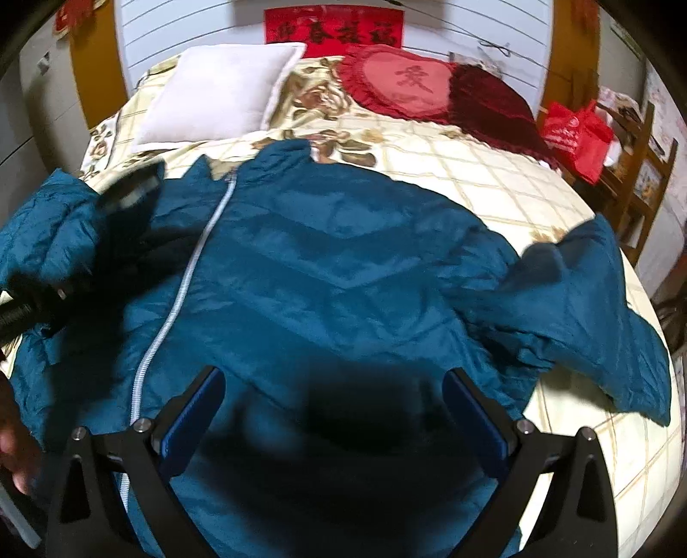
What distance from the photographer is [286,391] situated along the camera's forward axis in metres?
0.148

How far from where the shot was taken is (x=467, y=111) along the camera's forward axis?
62.7cm

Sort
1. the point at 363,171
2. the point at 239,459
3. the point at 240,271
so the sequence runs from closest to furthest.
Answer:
1. the point at 239,459
2. the point at 240,271
3. the point at 363,171

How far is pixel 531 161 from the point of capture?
55.4 cm

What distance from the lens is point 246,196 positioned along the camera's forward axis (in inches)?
10.75

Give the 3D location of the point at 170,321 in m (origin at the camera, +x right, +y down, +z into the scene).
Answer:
(-0.134, 0.023, 0.188)

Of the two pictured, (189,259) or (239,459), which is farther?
(189,259)

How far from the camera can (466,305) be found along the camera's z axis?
0.156 m

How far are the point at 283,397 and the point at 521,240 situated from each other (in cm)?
33.1

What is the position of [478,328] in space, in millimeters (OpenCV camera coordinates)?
(91, 22, 144)

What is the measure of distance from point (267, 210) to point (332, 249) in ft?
0.293

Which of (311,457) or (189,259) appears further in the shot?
(189,259)

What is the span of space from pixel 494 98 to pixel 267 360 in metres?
1.093

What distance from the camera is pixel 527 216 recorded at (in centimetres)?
30.9

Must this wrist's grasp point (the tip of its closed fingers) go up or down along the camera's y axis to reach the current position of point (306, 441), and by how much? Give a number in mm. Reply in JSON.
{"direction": "down", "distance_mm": 46}

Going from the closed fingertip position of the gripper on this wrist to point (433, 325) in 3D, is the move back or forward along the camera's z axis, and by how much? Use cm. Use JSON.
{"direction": "forward", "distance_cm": 3.5}

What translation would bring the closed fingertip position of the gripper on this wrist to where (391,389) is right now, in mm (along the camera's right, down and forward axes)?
(34, 20, 16)

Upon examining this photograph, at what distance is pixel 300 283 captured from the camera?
205mm

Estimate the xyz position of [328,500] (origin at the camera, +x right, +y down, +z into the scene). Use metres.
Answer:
(-0.002, 0.111, 0.109)

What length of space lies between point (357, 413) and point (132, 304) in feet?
0.717

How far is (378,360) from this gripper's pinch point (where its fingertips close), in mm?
40

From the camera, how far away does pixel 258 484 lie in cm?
11.3

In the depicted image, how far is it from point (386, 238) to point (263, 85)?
1.928ft

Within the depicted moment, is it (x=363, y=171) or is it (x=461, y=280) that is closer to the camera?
(x=461, y=280)

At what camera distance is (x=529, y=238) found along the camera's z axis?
276mm

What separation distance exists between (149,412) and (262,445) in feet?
0.286

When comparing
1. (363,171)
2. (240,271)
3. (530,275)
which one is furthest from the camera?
(363,171)
